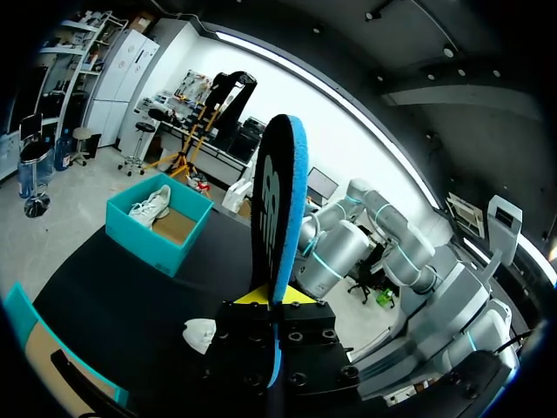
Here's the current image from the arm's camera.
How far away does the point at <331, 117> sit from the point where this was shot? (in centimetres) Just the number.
285.7
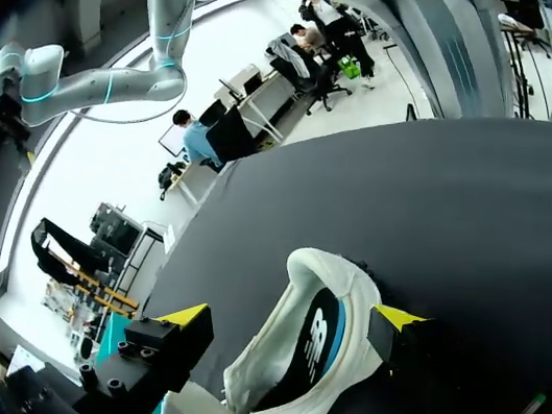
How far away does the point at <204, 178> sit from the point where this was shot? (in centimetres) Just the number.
255.2
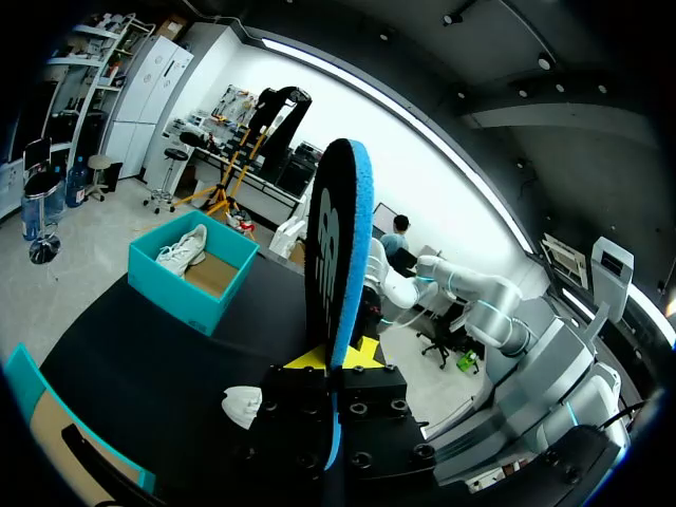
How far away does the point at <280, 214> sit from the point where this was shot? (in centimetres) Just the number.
320.7
